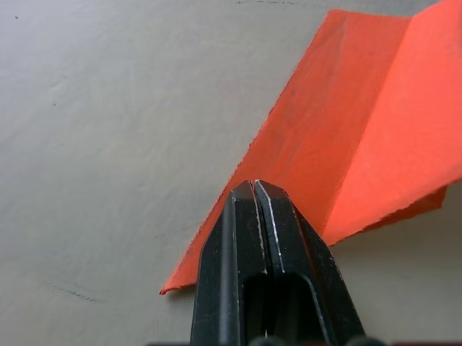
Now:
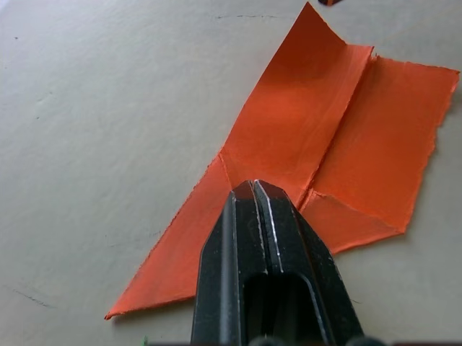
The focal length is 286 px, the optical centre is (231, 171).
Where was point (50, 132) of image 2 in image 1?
[70, 119]
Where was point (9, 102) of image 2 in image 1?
[18, 87]
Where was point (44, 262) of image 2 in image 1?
[84, 256]
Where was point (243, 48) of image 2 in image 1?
[268, 35]
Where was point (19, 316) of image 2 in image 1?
[65, 313]
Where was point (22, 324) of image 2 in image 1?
[71, 321]
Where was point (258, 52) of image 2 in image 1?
[283, 39]
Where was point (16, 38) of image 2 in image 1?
[16, 17]
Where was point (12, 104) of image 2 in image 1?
[23, 89]
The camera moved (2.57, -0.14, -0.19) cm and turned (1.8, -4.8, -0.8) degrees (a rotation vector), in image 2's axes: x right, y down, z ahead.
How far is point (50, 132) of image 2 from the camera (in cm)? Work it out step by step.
Match in image 1: (70, 119)
Lens distortion: small
With the camera's turn undone = (70, 119) rotated by (-1.8, 4.8, 0.8) degrees = (102, 128)
Parallax in x = 102 − 50 = 52 px
Pixels from centre = 102 − 231 = -129 px
Depth = (focal length × move right − pixels from centre × move ahead) ÷ parallax = (286 × 2.57 − (-129) × (-0.19)) ÷ 52 = (735.02 − 24.51) ÷ 52 = 710.51 ÷ 52 = 13.7 cm
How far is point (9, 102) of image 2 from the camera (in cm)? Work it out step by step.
Match in image 1: (18, 87)
Lens distortion: small
With the camera's turn undone = (18, 87) rotated by (-1.8, 4.8, 0.8) degrees = (56, 98)
Parallax in x = 56 − 9 = 47 px
Pixels from centre = 56 − 231 = -175 px
Depth = (focal length × move right − pixels from centre × move ahead) ÷ parallax = (286 × 2.57 − (-175) × (-0.19)) ÷ 47 = (735.02 − 33.25) ÷ 47 = 701.77 ÷ 47 = 14.9 cm
